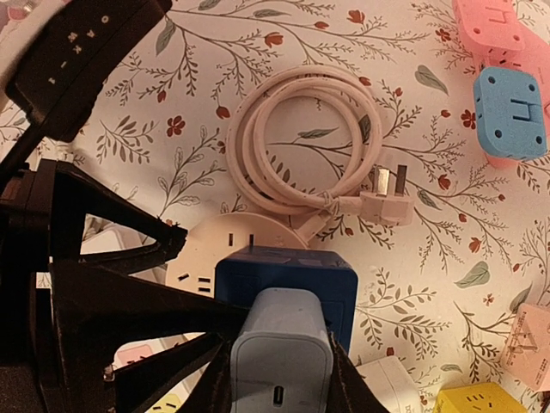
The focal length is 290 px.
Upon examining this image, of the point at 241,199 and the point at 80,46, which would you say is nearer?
the point at 80,46

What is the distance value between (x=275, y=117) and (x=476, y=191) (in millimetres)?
166

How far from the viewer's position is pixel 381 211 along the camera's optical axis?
16.6 centimetres

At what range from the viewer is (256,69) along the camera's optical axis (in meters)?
0.211

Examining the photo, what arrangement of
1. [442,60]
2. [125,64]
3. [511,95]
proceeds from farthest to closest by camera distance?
1. [125,64]
2. [442,60]
3. [511,95]

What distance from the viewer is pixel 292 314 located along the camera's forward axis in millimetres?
85

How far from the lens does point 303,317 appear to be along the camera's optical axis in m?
0.083

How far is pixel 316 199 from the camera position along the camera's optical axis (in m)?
0.186

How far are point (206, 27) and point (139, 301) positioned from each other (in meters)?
0.234

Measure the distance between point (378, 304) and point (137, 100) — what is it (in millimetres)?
250

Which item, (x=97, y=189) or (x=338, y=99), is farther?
(x=338, y=99)

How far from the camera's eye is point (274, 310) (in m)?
0.088

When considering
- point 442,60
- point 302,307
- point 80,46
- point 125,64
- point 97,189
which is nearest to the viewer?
point 80,46

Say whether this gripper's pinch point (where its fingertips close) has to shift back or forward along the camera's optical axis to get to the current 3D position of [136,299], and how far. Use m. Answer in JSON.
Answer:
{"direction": "back", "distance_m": 0.028}

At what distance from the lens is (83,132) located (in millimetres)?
221

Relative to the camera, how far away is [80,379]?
49mm

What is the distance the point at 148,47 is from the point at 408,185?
24.7 cm

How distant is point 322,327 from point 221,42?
0.736 ft

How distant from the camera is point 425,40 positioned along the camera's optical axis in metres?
0.202

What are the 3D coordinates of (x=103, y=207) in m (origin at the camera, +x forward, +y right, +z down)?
(0.125, -0.084, 0.001)

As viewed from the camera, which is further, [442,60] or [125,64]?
[125,64]

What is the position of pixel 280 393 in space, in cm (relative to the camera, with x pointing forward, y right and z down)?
(7.0, 0.1, 5.2)

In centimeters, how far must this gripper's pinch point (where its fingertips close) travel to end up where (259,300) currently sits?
2.1

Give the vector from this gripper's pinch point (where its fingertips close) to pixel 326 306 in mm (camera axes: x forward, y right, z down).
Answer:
(19, 19, -11)

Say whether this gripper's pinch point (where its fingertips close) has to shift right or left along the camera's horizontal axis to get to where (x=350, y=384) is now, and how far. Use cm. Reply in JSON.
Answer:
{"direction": "right", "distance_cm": 1.8}

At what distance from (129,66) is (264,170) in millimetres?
164

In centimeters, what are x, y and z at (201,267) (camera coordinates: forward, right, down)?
(17.7, -4.7, 3.9)
